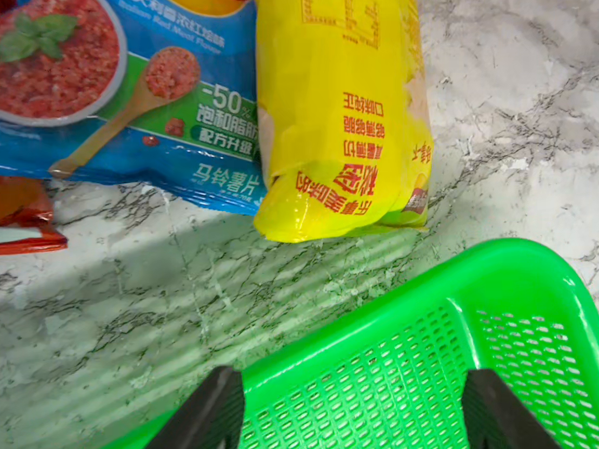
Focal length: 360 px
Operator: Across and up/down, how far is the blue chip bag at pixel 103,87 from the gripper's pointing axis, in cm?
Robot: 11.5 to the left, 4.7 up
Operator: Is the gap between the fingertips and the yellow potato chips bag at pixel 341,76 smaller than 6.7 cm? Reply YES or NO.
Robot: NO
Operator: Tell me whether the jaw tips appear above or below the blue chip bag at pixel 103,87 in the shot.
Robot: below
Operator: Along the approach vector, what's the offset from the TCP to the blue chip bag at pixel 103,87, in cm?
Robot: 10.6
